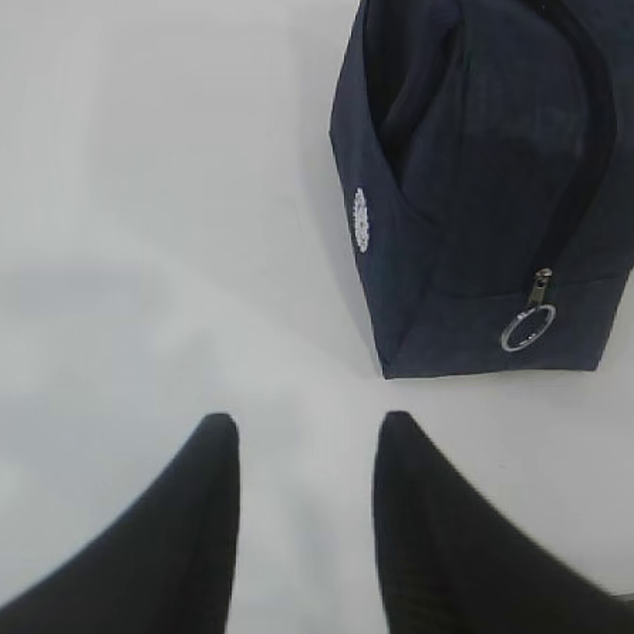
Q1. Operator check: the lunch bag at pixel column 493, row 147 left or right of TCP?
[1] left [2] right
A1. 2

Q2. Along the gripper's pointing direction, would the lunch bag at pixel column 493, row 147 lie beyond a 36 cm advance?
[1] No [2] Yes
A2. 1

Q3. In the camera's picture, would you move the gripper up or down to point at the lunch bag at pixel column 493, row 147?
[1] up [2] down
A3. 1

